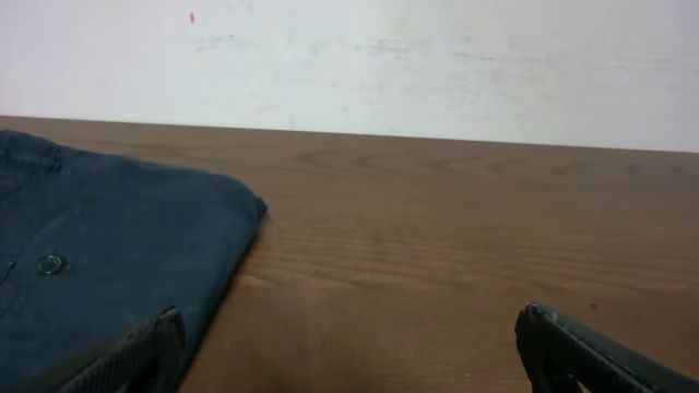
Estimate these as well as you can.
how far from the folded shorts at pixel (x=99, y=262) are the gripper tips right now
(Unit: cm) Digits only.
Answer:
24.6
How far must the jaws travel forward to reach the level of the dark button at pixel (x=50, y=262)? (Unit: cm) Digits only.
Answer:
13.4
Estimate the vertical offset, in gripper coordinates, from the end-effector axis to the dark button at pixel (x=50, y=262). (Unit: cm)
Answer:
8.0 down
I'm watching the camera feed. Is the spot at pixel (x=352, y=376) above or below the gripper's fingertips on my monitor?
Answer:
below
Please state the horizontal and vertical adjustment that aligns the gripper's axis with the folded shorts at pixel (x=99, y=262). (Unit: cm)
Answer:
18.5 to the left; 8.4 down
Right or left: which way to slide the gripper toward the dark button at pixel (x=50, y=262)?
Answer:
left
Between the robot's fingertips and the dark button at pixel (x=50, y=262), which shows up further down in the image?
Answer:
the robot's fingertips
